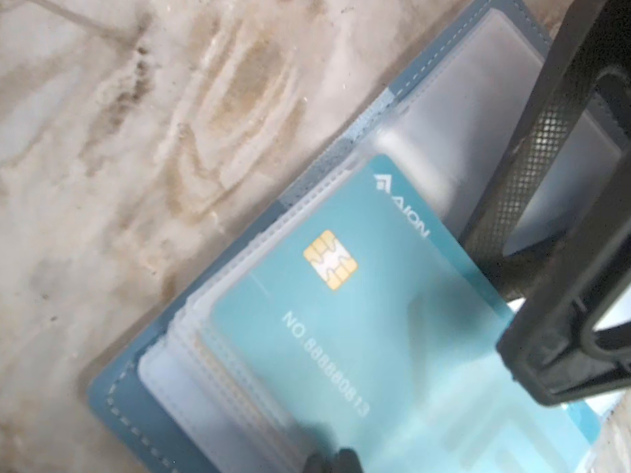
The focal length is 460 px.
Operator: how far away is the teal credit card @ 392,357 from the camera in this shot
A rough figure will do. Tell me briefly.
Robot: I'd estimate 103 mm.
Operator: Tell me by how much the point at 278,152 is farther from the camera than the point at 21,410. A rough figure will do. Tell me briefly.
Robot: Estimated 23 mm.
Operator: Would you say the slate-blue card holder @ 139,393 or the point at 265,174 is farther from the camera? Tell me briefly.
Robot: The farther one is the point at 265,174.
